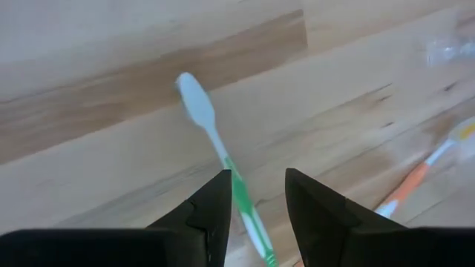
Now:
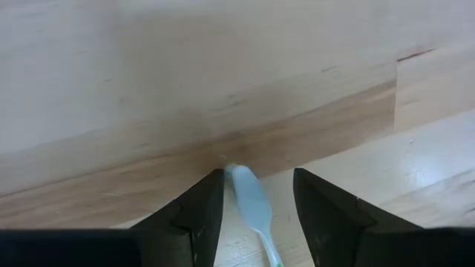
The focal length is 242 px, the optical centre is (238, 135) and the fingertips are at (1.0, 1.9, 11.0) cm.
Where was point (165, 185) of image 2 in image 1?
[128, 97]
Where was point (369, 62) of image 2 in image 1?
out of view
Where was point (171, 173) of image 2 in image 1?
[132, 88]
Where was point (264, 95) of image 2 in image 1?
[199, 21]
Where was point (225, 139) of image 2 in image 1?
[173, 57]
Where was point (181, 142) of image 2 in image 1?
[138, 60]
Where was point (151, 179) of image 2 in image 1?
[115, 93]
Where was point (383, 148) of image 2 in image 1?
[303, 68]
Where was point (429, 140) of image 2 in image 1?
[339, 62]
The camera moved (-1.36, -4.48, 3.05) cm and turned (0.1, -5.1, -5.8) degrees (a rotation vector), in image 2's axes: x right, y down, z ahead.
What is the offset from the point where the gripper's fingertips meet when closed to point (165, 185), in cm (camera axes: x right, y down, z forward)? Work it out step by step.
In image 1: (128, 97)
Lens distortion: small
With the camera's turn undone = (128, 97) rotated by (-0.1, 5.1, 5.8) degrees = (157, 89)
Parallax in y = 89 − 185 = -96 px
Pixels from centre = 89 − 135 = -46 px
Depth = (focal length × move down − pixels from centre × move ahead) ÷ parallax = (242 × (-4.48) − (-46) × 3.05) ÷ (-96) = (-1084.16 − (-140.3)) ÷ (-96) = -943.86 ÷ (-96) = 9.8 cm
Right of the camera = (x − centre x) × depth ÷ focal length = (165 − 238) × 9.8 ÷ 242 = -3.0 cm
Down from the camera = (y − centre y) × depth ÷ focal length = (185 − 135) × 9.8 ÷ 242 = 2.0 cm
Offset = (right, down, depth) − fingertips = (-3.0, 2.0, 9.8) − (1.0, 1.9, 11.0) = (-4.0, 0.1, -1.2) cm
Is that point where the fingertips would close? maybe
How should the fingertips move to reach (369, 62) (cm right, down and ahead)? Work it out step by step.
In image 1: out of view, so can't triangulate
Depth by eye ≈ 10.1 cm
Right of the camera = (x − centre x) × depth ÷ focal length = (369 − 238) × 10.1 ÷ 242 = 5.5 cm
Down from the camera = (y − centre y) × depth ÷ focal length = (62 − 135) × 10.1 ÷ 242 = -3.0 cm
Offset = (right, down, depth) − fingertips = (5.5, -3.0, 10.1) − (1.0, 1.9, 11.0) = (4.5, -4.9, -0.9) cm
Is that point where the fingertips would close? no
